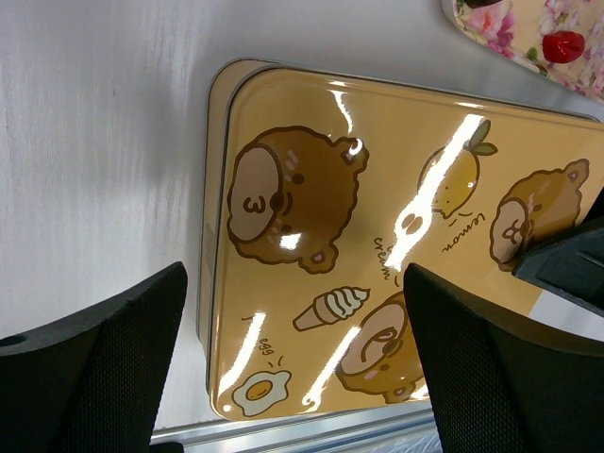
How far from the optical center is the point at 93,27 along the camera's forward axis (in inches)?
5.72

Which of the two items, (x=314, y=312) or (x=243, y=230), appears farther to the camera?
(x=314, y=312)

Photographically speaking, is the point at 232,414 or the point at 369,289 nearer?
the point at 369,289

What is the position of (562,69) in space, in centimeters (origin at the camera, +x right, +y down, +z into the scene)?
(18.3, -11.2, 25.7)

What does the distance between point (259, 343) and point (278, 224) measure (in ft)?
0.205

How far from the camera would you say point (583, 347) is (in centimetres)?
6.6

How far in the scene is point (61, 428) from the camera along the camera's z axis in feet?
0.230

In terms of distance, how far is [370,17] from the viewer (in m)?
0.188

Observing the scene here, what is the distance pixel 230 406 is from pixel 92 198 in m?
0.124

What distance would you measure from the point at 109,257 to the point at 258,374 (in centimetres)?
9.7

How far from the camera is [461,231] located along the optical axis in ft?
0.565

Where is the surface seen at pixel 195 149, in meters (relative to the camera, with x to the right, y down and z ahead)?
(-0.053, -0.039, 0.183)

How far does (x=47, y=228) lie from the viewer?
6.76 inches

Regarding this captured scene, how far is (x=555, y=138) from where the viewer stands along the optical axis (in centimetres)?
17.1

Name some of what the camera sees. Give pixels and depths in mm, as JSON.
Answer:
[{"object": "gold box", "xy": [214, 209], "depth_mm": 152}]

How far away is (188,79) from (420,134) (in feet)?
0.346

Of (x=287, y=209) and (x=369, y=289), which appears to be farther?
(x=369, y=289)

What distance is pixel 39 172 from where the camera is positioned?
16.0 centimetres
